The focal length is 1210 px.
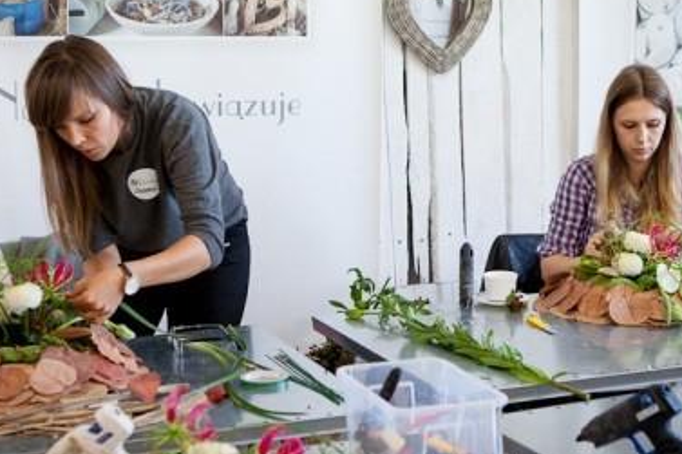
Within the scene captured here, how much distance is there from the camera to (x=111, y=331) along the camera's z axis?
8.67ft

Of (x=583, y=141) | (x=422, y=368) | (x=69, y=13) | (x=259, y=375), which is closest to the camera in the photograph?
(x=422, y=368)

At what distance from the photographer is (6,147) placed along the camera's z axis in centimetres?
423

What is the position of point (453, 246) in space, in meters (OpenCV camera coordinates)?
(0.45, 0.08, 4.85)

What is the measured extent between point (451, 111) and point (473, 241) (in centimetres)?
54

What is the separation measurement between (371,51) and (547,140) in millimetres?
850

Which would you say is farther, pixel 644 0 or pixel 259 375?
pixel 644 0

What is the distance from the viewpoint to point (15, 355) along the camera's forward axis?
2365 millimetres

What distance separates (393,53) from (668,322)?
77.5 inches

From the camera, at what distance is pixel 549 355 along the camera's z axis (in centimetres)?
277

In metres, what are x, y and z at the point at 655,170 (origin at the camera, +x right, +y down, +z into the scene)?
(0.96, -0.17, 3.67)

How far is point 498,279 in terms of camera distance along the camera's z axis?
3.29 meters

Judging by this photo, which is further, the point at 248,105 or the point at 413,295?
the point at 248,105

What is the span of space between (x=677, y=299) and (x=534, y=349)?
0.49m

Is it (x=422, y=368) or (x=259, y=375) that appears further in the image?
(x=259, y=375)

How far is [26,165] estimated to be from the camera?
4267 millimetres

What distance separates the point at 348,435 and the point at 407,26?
280 centimetres

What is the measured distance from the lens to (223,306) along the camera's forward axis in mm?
3407

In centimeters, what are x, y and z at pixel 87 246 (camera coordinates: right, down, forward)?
(-66, 5, 318)

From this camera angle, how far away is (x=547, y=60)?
491 centimetres

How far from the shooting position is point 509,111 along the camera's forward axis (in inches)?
191

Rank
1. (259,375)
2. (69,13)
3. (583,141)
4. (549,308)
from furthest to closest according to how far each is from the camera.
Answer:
(583,141)
(69,13)
(549,308)
(259,375)

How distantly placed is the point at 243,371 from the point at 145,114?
0.79 metres
